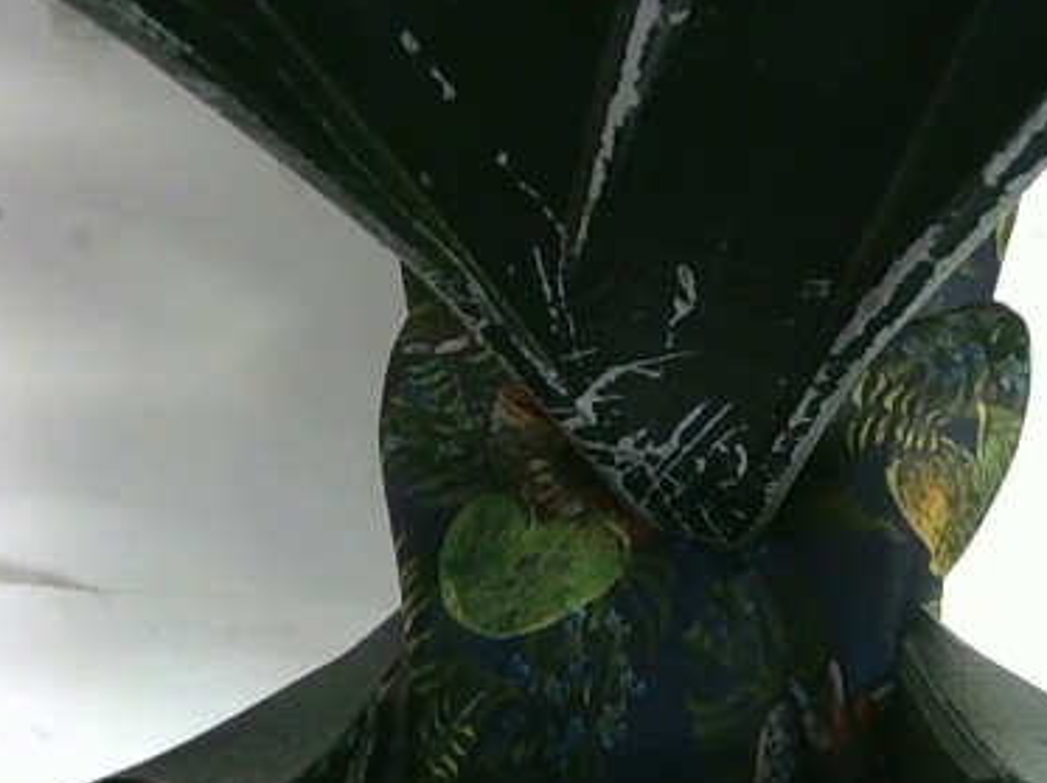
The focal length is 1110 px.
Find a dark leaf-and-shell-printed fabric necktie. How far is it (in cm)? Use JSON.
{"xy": [644, 728], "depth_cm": 10.5}
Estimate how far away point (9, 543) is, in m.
0.153
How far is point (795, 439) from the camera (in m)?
0.101
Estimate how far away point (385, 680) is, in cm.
10.0
